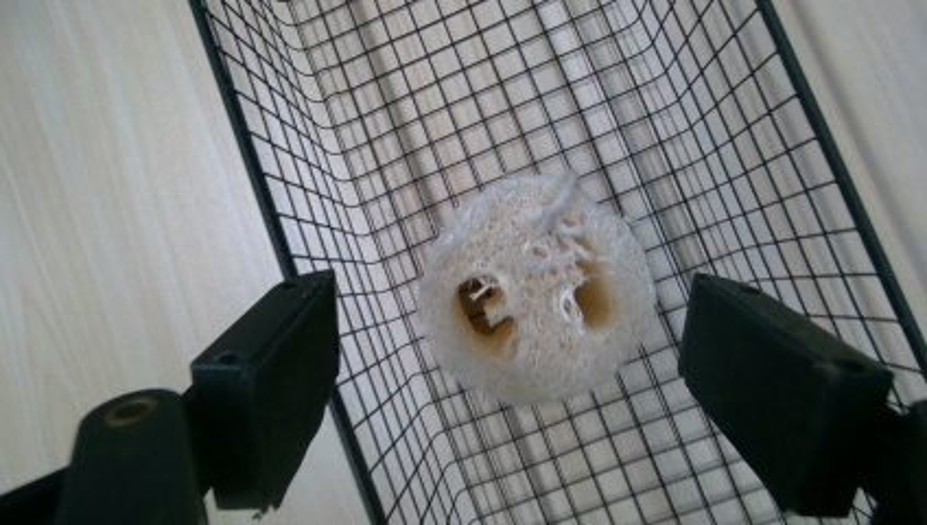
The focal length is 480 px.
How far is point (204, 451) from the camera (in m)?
0.07
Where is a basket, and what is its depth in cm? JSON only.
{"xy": [401, 101], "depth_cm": 21.4}
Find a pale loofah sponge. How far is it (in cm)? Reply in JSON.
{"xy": [536, 292], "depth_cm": 12.4}
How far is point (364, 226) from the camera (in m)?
0.21
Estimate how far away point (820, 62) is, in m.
0.19
